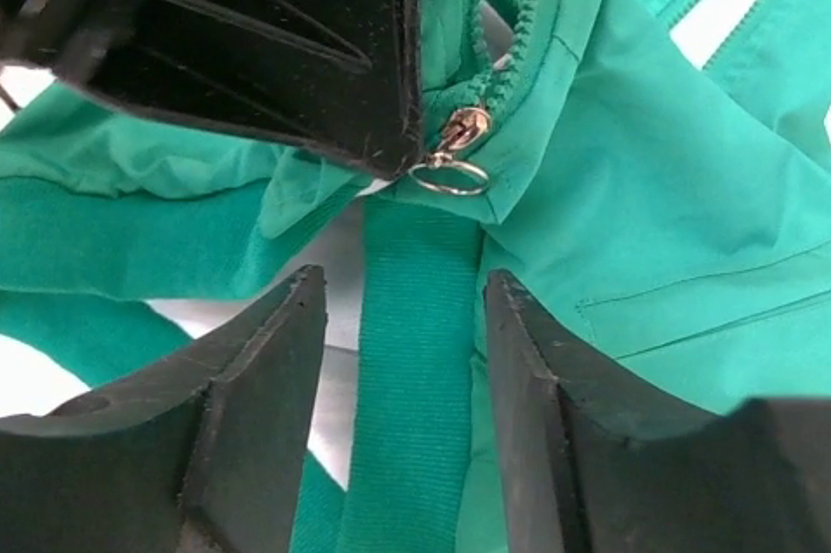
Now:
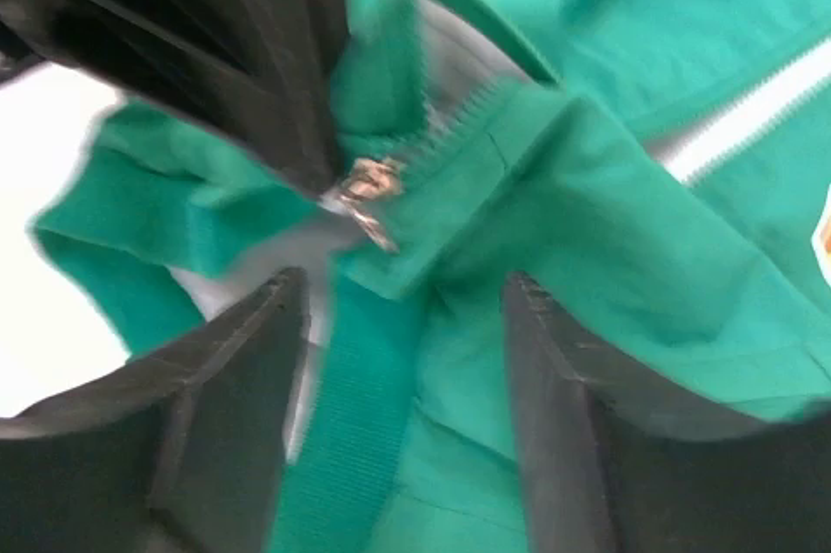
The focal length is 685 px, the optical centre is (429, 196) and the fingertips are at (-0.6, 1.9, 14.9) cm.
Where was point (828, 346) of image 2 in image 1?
out of view
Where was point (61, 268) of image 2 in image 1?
out of view
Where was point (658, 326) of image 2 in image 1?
[715, 234]
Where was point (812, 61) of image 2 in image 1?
out of view
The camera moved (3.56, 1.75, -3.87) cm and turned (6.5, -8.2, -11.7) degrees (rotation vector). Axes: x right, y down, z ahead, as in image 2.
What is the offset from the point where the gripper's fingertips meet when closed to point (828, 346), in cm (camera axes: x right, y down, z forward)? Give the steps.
Same point in image 1: out of view, so can't triangulate
Depth by eye ≈ 24.6 cm
Right of the camera ≈ 14.5 cm
Down from the camera ≈ 5.5 cm
From the fingertips = (right, down, depth) - fingertips = (14.5, 5.5, 24.6) - (-0.6, 1.9, 14.9) = (15.1, 3.6, 9.7) cm
Would the fingertips close on that exact spot? no
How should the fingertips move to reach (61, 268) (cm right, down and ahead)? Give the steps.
Same point in image 1: out of view, so can't triangulate
Depth by eye ≈ 31.4 cm
Right of the camera = (x - centre x) × depth / focal length = (61 - 429) × 31.4 / 685 = -16.9 cm
Down from the camera = (y - centre y) × depth / focal length = (268 - 196) × 31.4 / 685 = 3.3 cm
From the fingertips = (right, down, depth) - fingertips = (-16.9, 3.3, 31.4) - (-0.6, 1.9, 14.9) = (-16.3, 1.4, 16.5) cm
Would the fingertips close on that exact spot? no
